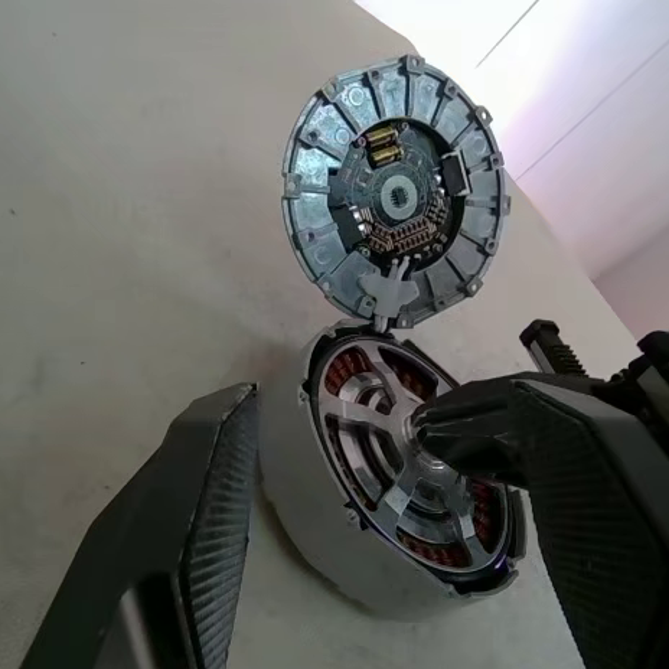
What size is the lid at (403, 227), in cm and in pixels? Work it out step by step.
True size ≈ 8.7 cm
Edges: (359, 70), (429, 316)
Size in pixels = √((429 − 359)² + (316 − 70)²) = 256 px
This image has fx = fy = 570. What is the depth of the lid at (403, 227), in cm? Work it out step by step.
Depth = focal length × true size ÷ size in pixels = 570 × 8.7 ÷ 256 = 19.4 cm
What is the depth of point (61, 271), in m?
0.164
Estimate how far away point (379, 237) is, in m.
0.197
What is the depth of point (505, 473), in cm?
14.6
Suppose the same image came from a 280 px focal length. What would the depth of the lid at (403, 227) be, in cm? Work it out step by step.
Depth = focal length × true size ÷ size in pixels = 280 × 8.7 ÷ 256 = 9.5 cm
